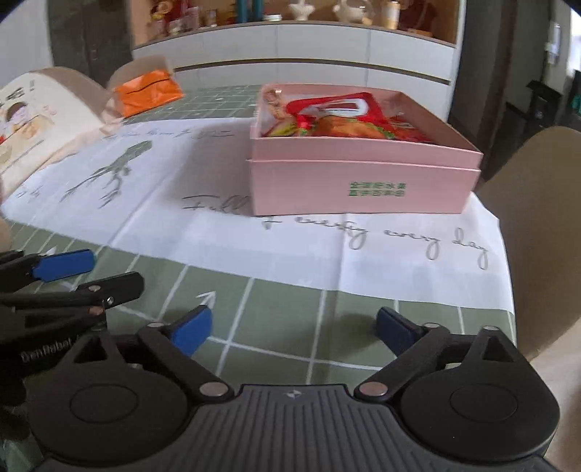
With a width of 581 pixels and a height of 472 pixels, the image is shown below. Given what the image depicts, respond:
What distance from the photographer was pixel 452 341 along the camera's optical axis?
7.7 cm

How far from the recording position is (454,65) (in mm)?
877

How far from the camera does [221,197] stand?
24.0 cm

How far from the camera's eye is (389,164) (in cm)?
18.9

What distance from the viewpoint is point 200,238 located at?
20.4cm

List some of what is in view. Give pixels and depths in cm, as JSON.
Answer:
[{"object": "pink box", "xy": [360, 182], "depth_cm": 20.1}, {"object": "red packet", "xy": [338, 116], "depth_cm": 22.7}]

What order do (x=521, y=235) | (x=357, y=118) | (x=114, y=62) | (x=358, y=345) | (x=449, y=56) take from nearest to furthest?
(x=358, y=345)
(x=357, y=118)
(x=521, y=235)
(x=449, y=56)
(x=114, y=62)

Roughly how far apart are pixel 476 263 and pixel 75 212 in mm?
403

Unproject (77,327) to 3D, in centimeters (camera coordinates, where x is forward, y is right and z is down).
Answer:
(8.3, -9.1, 3.4)

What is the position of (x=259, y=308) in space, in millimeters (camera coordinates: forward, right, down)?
(162, -20, 38)

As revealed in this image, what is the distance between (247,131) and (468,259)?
0.313m

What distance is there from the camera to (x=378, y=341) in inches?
5.70

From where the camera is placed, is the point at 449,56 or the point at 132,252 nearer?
the point at 132,252

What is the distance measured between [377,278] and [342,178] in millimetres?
78

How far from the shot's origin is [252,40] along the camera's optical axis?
98.5 cm

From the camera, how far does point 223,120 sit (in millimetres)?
390

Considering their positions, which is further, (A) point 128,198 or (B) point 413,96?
(B) point 413,96

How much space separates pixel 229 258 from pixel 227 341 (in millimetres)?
64
